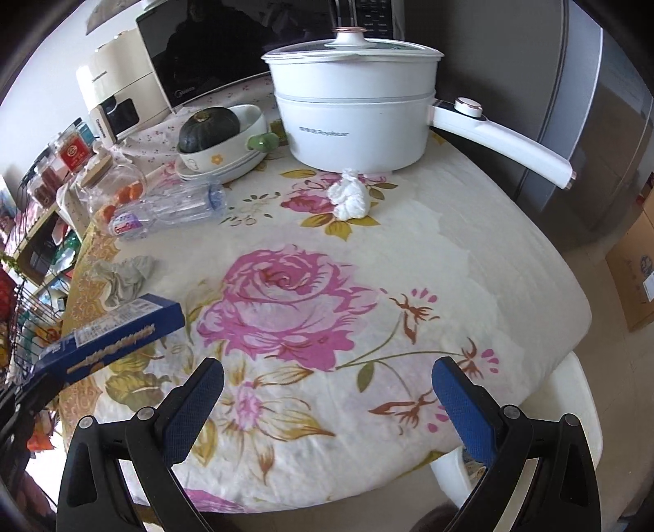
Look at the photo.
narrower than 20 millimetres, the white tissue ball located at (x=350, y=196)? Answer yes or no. no
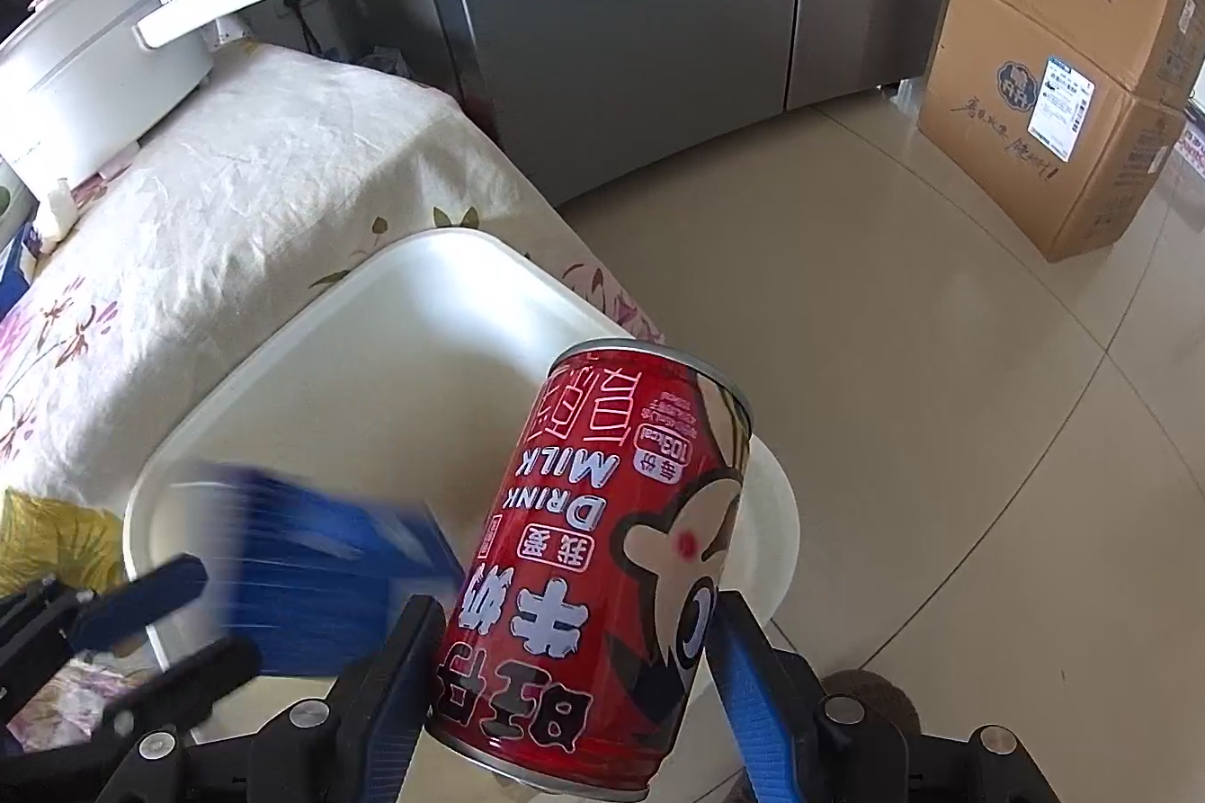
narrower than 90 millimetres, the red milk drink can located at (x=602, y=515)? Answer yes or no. yes
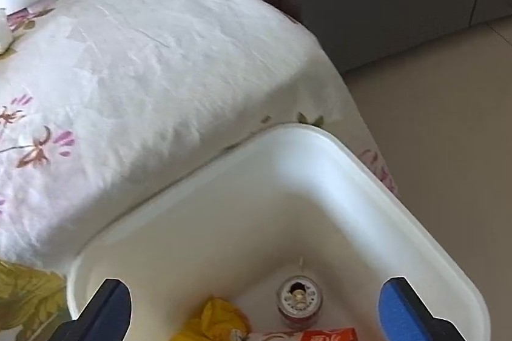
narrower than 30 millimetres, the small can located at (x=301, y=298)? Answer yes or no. no
